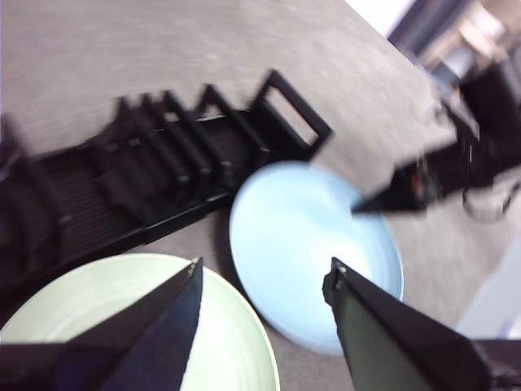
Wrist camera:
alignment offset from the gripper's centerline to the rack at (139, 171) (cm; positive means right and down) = (-13, 3)
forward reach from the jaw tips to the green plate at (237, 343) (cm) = 14
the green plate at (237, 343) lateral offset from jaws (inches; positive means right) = -1
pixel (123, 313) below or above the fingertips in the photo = below
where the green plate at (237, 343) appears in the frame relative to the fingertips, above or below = below
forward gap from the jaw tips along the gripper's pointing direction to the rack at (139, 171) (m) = 0.24
